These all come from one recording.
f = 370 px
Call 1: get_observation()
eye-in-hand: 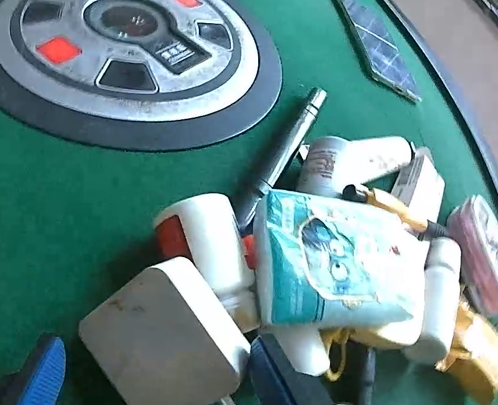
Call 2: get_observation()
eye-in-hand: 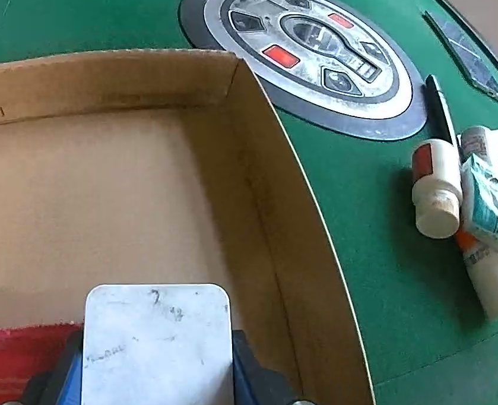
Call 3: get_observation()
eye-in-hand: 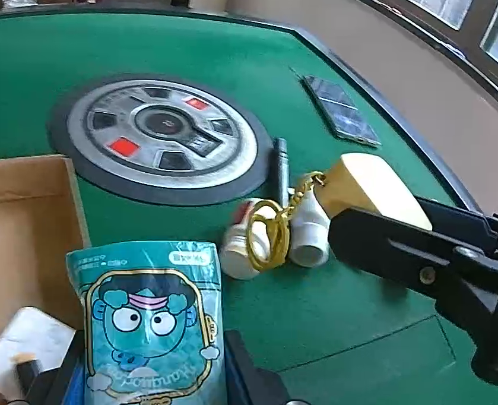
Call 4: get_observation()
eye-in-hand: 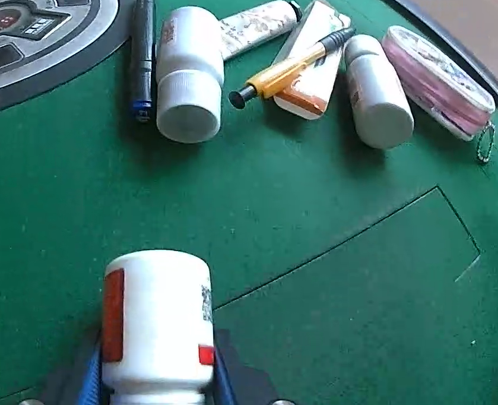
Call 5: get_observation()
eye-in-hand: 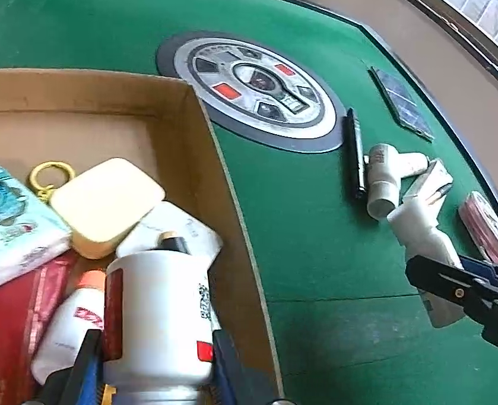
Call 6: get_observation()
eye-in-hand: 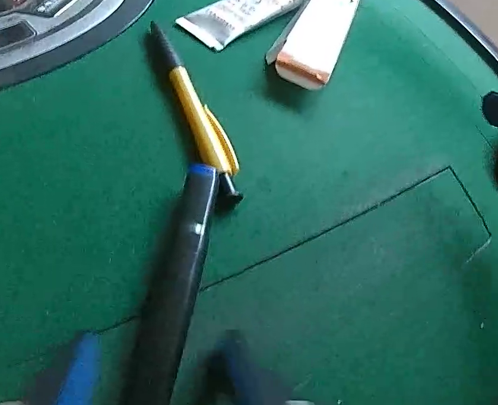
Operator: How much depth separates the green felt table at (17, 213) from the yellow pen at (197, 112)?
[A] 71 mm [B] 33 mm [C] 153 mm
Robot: [B] 33 mm
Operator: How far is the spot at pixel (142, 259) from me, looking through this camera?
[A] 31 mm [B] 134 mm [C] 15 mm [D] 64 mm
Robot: [B] 134 mm
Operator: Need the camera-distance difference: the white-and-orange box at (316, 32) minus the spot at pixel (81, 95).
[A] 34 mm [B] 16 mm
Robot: [A] 34 mm
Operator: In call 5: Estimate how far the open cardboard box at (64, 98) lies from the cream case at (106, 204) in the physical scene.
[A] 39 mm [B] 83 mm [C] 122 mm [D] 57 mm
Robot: [C] 122 mm
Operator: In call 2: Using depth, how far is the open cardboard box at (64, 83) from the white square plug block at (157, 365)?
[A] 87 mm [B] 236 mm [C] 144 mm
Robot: [C] 144 mm
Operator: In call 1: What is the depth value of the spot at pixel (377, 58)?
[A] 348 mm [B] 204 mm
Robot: [A] 348 mm
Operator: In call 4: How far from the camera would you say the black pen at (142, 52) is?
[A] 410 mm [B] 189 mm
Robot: [B] 189 mm
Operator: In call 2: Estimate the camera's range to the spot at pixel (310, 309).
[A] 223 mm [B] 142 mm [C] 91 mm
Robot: [B] 142 mm
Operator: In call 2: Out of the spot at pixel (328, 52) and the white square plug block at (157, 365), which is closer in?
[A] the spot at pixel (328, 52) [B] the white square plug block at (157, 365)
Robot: [B] the white square plug block at (157, 365)
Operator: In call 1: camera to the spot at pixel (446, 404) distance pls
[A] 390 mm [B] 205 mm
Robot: [B] 205 mm
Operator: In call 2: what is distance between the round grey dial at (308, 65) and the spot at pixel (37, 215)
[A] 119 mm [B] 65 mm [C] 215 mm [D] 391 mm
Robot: [C] 215 mm
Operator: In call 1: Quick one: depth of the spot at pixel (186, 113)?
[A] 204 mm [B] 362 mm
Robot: [A] 204 mm
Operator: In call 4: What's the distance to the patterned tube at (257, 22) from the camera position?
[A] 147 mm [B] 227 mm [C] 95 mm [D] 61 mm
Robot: [B] 227 mm
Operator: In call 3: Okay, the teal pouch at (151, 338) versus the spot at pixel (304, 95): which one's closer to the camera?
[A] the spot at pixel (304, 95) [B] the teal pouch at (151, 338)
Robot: [B] the teal pouch at (151, 338)
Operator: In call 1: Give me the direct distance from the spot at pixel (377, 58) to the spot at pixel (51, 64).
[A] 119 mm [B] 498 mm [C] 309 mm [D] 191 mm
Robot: [C] 309 mm
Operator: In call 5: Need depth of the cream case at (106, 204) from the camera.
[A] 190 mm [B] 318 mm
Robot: [A] 190 mm
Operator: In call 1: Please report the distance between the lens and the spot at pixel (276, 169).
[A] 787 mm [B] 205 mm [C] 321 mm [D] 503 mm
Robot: [B] 205 mm
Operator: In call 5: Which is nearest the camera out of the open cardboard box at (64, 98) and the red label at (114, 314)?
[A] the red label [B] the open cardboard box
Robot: [A] the red label
